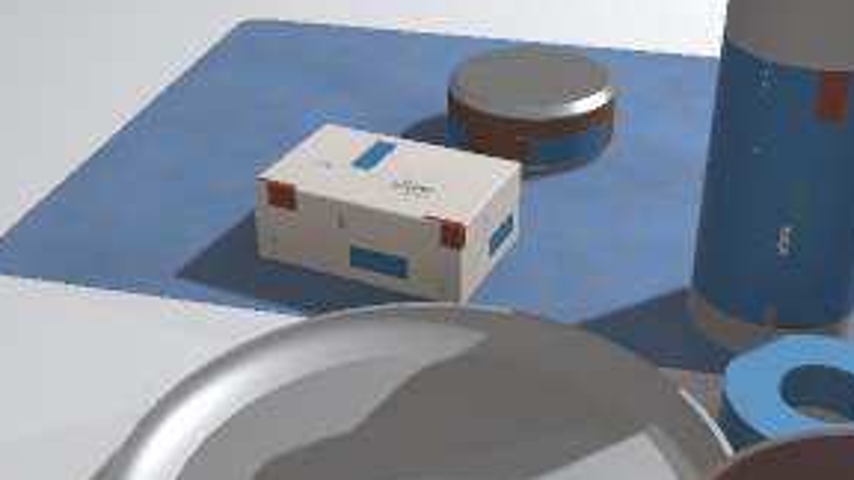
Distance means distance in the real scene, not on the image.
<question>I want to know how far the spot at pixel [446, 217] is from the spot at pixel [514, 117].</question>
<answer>~0.113 metres</answer>
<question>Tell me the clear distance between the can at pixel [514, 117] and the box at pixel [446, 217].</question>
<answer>~0.054 metres</answer>
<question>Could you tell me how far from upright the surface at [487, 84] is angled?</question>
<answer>~88 deg</answer>
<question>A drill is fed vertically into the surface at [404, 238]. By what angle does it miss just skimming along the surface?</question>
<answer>~0 deg</answer>
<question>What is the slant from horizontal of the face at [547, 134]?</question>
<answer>~90 deg</answer>
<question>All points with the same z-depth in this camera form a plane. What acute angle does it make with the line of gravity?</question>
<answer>~31 deg</answer>
